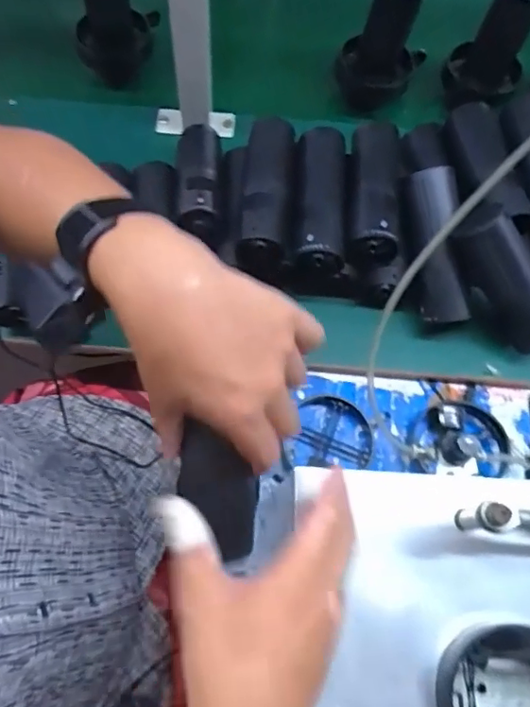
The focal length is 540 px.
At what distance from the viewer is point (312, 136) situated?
61.2 centimetres

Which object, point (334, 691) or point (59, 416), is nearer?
point (334, 691)

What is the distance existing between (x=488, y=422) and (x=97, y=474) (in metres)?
0.430

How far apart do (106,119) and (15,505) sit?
57.8 centimetres

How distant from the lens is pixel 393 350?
62.1cm

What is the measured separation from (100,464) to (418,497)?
1.143 ft

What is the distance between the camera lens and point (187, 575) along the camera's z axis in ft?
0.993

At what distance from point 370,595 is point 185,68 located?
0.624 meters

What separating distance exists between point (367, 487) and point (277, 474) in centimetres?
16.2

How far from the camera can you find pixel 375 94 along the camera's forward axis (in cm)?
71.3

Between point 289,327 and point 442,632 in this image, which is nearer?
point 289,327

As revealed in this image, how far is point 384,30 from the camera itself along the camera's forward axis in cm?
68.6

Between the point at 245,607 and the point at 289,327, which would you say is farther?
the point at 289,327

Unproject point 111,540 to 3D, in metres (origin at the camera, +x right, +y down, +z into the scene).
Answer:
(-0.141, 0.170, 0.480)

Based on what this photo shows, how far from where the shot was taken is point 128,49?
67.5cm

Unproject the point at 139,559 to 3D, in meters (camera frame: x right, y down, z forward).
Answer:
(-0.138, 0.224, 0.574)

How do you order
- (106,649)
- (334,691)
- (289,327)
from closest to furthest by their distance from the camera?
(289,327)
(334,691)
(106,649)

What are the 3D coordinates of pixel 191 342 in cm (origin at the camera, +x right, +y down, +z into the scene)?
(-4.1, -0.6, 29.4)

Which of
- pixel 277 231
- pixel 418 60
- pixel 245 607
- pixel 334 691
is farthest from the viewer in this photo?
pixel 418 60

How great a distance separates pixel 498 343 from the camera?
63.2cm

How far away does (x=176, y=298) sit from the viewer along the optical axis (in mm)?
293

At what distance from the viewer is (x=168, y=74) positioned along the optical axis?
2.282ft

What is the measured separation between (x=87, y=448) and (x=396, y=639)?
14.50 inches
